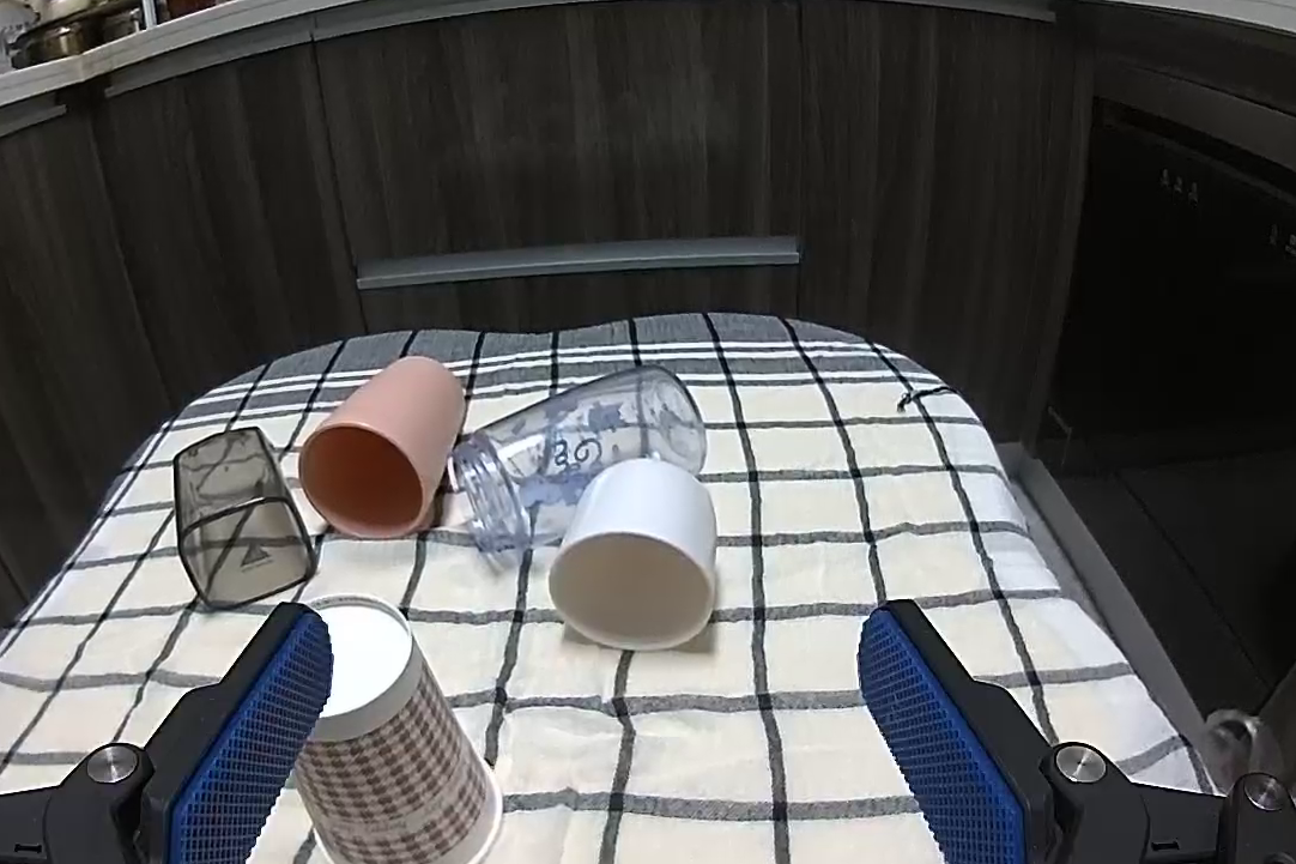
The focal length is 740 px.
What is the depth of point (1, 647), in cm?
31.0
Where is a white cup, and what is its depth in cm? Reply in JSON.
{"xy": [637, 550], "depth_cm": 28.7}
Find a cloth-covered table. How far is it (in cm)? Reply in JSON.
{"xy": [763, 845], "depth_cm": 22.5}
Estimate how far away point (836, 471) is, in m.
0.414
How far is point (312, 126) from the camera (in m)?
0.859
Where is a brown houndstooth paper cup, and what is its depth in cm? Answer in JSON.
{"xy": [391, 766], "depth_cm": 19.4}
